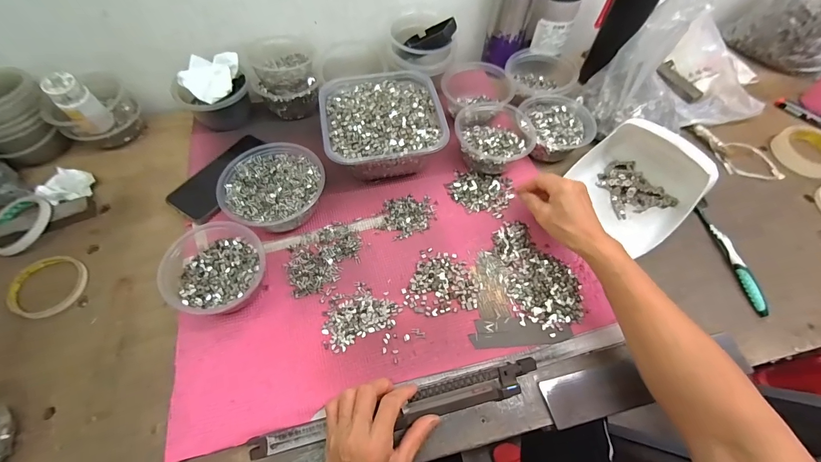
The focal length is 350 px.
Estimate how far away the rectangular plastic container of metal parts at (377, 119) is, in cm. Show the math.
Edges: (320, 127), (449, 127)
True size ≈ 19.6 cm
Size in pixels = 449 − 320 = 129 px
Depth = focal length × true size / size in pixels = 350 × 19.6 / 129 = 53.2 cm
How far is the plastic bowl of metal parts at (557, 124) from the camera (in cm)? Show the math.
Edges: (520, 110), (589, 110)
True size ≈ 10.9 cm
Size in pixels = 589 − 520 = 69 px
Depth = focal length × true size / size in pixels = 350 × 10.9 / 69 = 55.3 cm
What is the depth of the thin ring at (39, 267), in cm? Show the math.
Edges: (7, 307), (86, 267)
True size ≈ 11.4 cm
Size in pixels = √((86 − 7)² + (307 − 267)²) = 89 px
Depth = focal length × true size / size in pixels = 350 × 11.4 / 89 = 44.8 cm
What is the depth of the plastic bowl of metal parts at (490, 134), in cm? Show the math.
Edges: (455, 135), (536, 135)
True size ≈ 12.4 cm
Size in pixels = 536 − 455 = 81 px
Depth = focal length × true size / size in pixels = 350 × 12.4 / 81 = 53.6 cm
